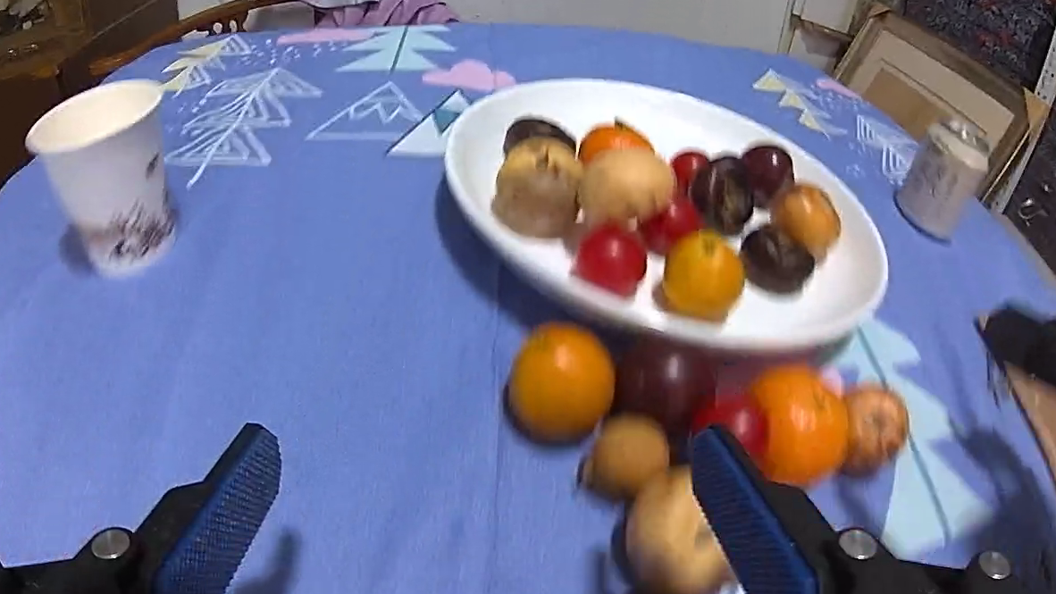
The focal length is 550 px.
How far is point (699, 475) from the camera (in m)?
0.105
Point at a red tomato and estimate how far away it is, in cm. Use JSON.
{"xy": [608, 256], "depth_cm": 22.9}
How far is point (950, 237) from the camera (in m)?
0.336
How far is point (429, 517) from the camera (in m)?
0.171
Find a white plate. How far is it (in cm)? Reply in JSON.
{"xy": [847, 285], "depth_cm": 25.4}
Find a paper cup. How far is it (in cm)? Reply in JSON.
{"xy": [102, 147], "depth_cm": 19.4}
